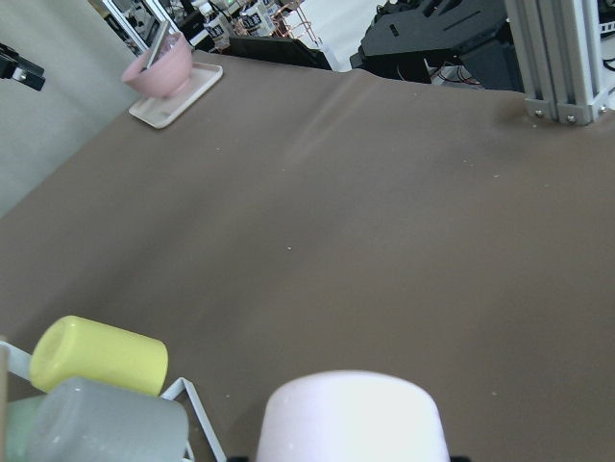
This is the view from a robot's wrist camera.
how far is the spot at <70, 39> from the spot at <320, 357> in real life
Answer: Around 181.2 cm.
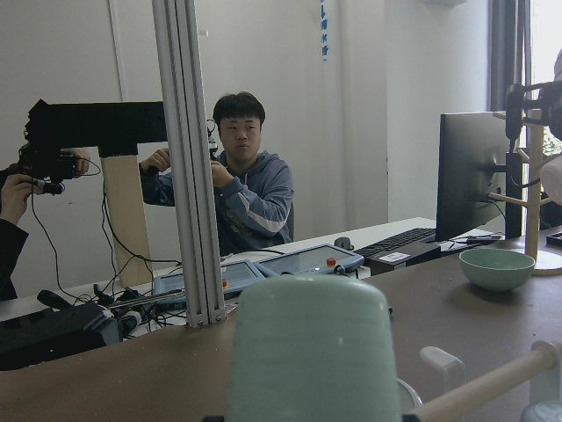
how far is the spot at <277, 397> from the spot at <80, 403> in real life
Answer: Around 51.9 cm.
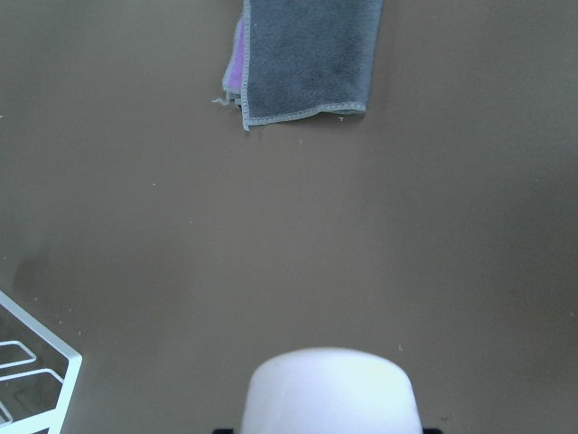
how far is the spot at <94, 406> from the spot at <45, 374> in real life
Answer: Around 8.1 cm.
